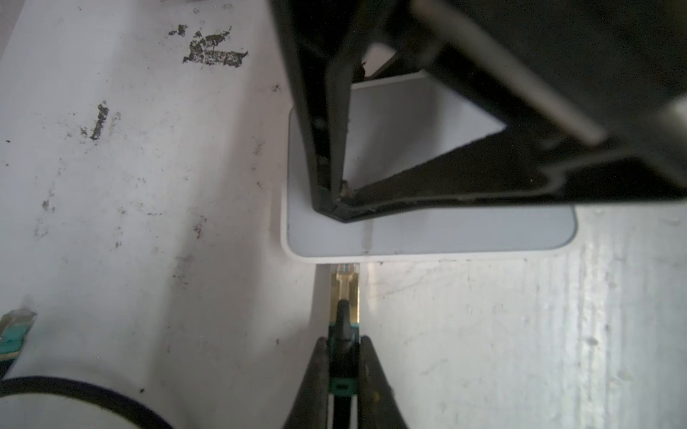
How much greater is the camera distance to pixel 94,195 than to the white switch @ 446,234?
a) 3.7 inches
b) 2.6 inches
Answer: b
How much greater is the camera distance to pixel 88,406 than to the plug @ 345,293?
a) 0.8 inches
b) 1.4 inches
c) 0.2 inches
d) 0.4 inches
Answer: b
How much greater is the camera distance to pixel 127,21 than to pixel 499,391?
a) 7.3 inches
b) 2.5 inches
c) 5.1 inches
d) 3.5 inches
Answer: d
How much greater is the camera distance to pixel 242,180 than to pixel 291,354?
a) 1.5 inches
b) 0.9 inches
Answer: b
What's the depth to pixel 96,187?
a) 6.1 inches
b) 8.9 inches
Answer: a
